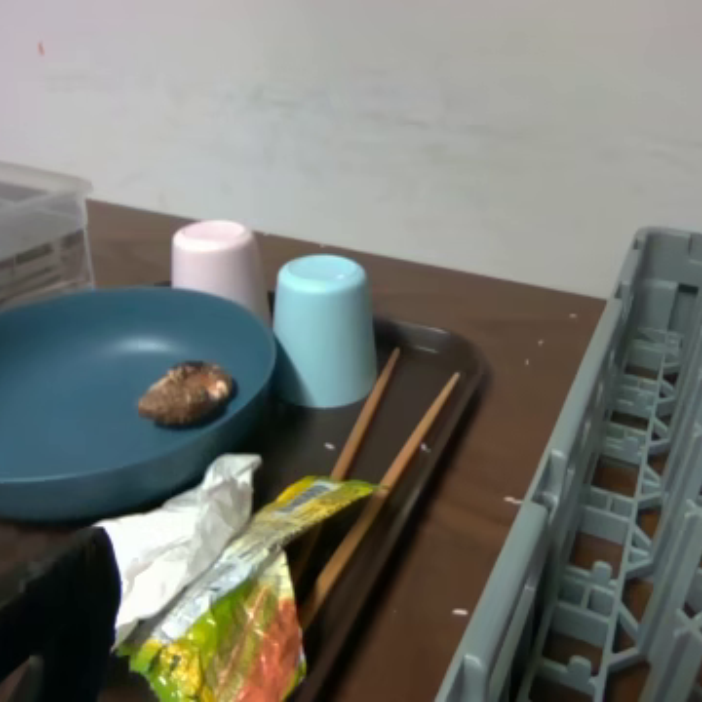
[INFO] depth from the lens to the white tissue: 26.6 cm
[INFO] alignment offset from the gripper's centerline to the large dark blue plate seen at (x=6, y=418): left: 26.4 cm; down: 12.3 cm
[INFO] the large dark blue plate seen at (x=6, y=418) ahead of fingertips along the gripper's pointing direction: 25.1 cm
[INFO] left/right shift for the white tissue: left: 11.7 cm
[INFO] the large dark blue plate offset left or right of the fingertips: left: 26.4 cm
